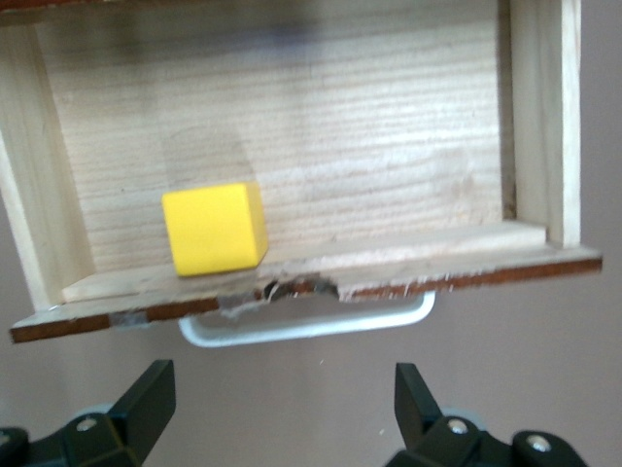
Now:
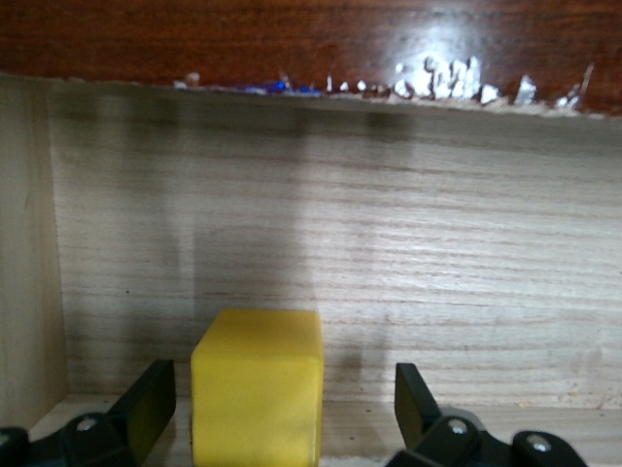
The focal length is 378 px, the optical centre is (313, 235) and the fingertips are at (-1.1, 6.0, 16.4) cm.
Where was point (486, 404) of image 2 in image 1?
[395, 234]
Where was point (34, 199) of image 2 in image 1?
[48, 127]
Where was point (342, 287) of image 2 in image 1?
[270, 159]
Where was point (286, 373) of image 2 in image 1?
[225, 198]
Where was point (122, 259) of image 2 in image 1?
[115, 166]
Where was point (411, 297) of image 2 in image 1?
[321, 158]
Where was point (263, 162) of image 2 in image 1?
[198, 79]
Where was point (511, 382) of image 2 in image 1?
[410, 213]
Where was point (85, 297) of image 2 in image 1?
[94, 199]
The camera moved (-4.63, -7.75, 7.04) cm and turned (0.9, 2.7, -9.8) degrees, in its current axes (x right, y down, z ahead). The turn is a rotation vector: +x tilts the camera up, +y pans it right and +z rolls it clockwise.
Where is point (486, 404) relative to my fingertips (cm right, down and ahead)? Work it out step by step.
In image 1: (395, 234)
Lens distortion: small
Without the rotation = (395, 234) rotated by (-0.9, -2.7, 9.8) degrees = (375, 252)
Disparity in y = 252 − 404 = -152 px
Pixels from centre = 252 − 235 = 17 px
Depth = (focal length × move down − pixels from centre × move ahead) ÷ disparity = (378 × (-7.75) − 17 × 7.04) ÷ (-152) = (-2929.5 − 119.68) ÷ (-152) = -3049.18 ÷ (-152) = 20.1 cm
Right of the camera ≈ 9.3 cm
Down from the camera ≈ 9.1 cm
Offset = (right, down, depth) − fingertips = (9.3, 9.1, 20.1) − (-1.1, 6.0, 16.4) = (10.4, 3.1, 3.7) cm
Between the fingers? no
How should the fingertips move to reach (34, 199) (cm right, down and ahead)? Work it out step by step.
In image 1: (48, 127)
Lens distortion: small
Without the rotation = (48, 127) rotated by (-0.9, -2.7, 9.8) degrees = (45, 84)
Disparity in y = 84 − 199 = -115 px
Pixels from centre = 84 − 235 = -151 px
Depth = (focal length × move down − pixels from centre × move ahead) ÷ disparity = (378 × (-7.75) − (-151) × 7.04) ÷ (-115) = (-2929.5 − (-1063.04)) ÷ (-115) = -1866.46 ÷ (-115) = 16.2 cm
Right of the camera ≈ -12.1 cm
Down from the camera ≈ -1.5 cm
Offset = (right, down, depth) − fingertips = (-12.1, -1.5, 16.2) − (-1.1, 6.0, 16.4) = (-11.0, -7.5, -0.2) cm
Between the fingers? no
